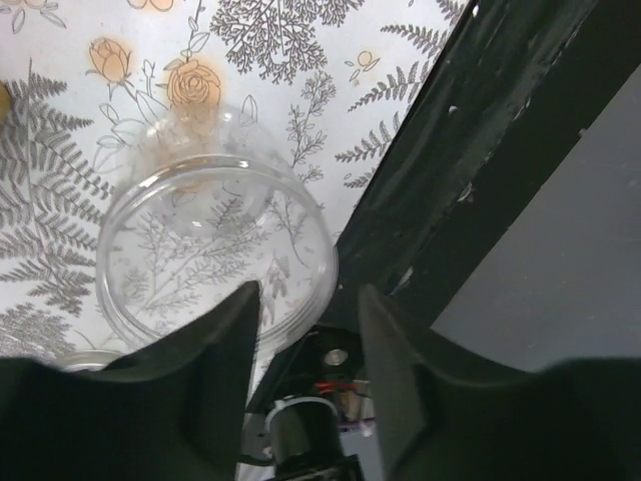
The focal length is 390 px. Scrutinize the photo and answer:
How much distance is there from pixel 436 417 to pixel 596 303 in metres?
0.406

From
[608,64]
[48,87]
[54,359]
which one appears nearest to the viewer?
[48,87]

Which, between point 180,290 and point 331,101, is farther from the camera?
point 180,290

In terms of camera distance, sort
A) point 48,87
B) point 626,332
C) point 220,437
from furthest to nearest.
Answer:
point 626,332 > point 48,87 > point 220,437

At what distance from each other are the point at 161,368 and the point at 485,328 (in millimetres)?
355

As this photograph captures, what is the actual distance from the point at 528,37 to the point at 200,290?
0.831 ft

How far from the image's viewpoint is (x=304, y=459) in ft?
1.017

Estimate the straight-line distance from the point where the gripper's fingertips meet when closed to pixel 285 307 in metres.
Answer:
0.154

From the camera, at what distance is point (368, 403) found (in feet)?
1.328

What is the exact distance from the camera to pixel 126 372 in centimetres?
6.6

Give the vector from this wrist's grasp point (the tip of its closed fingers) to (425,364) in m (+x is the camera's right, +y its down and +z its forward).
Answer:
(0.022, 0.004, -0.076)

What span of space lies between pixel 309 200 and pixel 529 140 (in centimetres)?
14.9

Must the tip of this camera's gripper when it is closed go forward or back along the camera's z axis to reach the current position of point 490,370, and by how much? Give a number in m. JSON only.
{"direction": "back", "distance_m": 0.080}

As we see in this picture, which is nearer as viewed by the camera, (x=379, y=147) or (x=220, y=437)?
(x=220, y=437)

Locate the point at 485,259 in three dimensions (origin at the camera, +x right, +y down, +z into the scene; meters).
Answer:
(0.137, 0.012, 0.310)

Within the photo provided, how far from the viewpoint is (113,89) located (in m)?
0.192

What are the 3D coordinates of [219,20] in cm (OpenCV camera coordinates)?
(-4.4, -10.5, 18.4)

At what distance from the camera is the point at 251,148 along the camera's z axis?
0.222 m

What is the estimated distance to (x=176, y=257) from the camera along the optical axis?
25.5cm

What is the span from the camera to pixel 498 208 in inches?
11.09

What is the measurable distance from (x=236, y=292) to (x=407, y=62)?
0.159m

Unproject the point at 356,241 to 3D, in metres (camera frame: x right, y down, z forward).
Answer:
(0.031, -0.002, 0.278)

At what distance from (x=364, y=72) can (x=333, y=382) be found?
0.875ft

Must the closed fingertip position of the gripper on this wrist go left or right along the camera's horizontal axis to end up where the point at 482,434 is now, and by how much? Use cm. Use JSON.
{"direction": "right", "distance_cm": 2.4}

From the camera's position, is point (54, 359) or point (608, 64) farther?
point (54, 359)

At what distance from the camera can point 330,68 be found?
206 mm

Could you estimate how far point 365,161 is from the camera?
0.791ft
